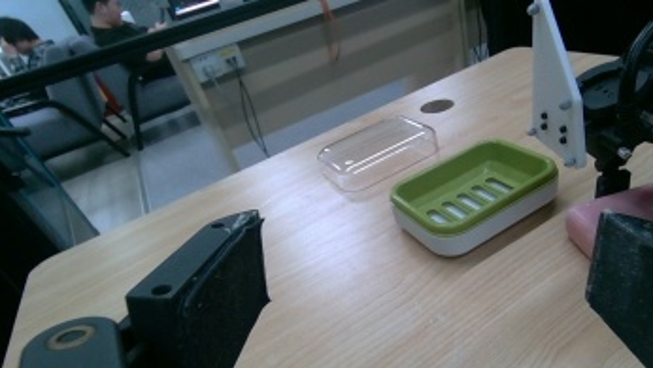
(1) Could you tell me whether the green soap dish at column 512, row 157 would fit into a gap 8 cm wide?
A) Yes
B) No
Solution: B) No
(2) depth of the green soap dish at column 512, row 157
A) 72.5 cm
B) 38.0 cm
Solution: B) 38.0 cm
